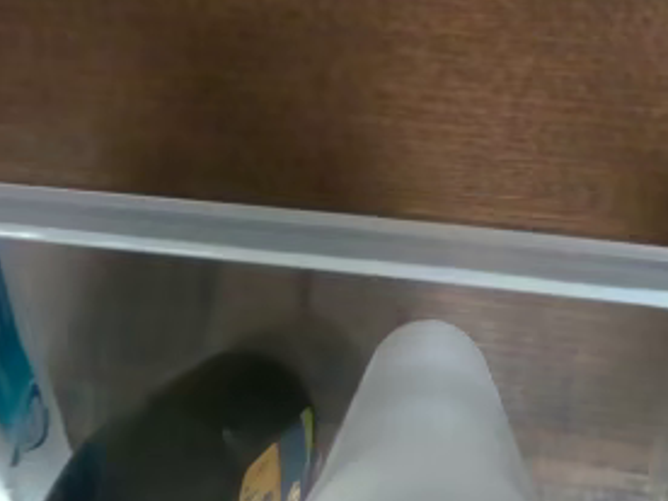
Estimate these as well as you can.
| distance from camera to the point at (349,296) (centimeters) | 19.2 |
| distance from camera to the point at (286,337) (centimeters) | 19.5 |
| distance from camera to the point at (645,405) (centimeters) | 18.0 |
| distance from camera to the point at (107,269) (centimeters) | 20.3 |
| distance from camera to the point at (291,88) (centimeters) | 19.0 |
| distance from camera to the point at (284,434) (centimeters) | 16.3 |
